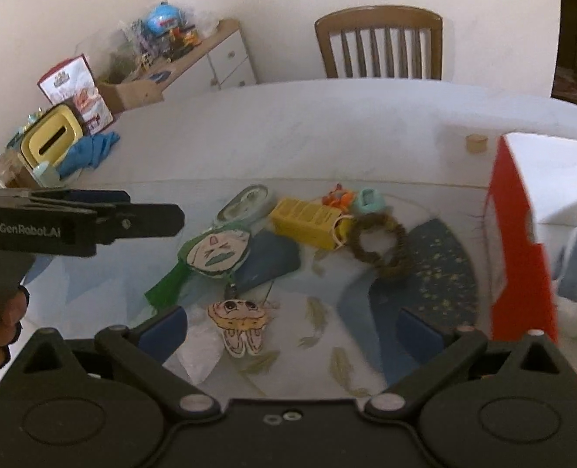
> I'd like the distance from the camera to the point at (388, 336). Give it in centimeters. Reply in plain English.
From where the picture was taken, the point at (388, 336) is about 26 centimeters away.
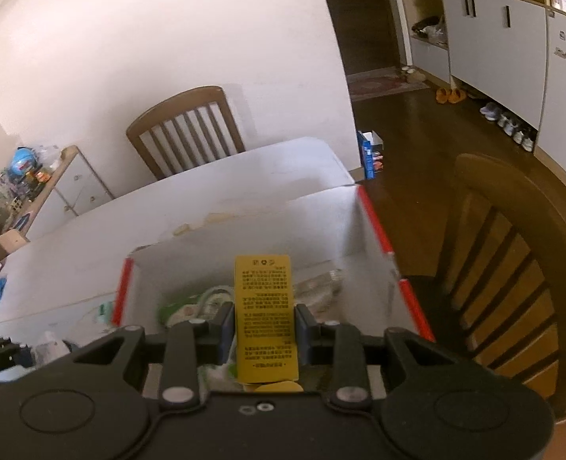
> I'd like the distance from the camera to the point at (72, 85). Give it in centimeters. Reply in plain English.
From where the picture was taken, the point at (72, 85) is about 94 centimeters away.
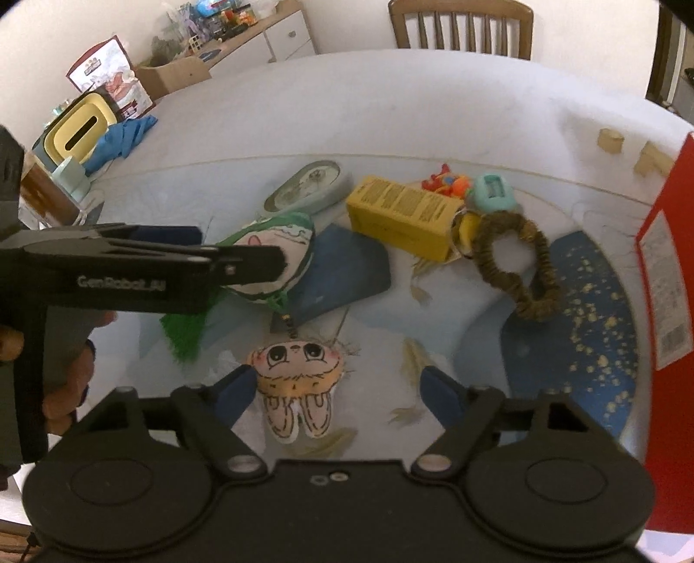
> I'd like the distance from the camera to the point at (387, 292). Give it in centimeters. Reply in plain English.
From where the picture was taken, the point at (387, 292) is about 20 centimeters away.
